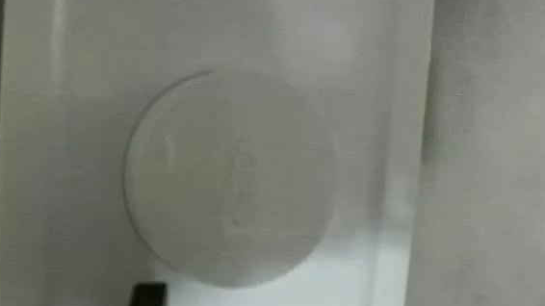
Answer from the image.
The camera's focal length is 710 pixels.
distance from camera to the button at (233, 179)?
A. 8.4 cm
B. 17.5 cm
B
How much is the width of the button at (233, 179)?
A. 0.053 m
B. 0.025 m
A
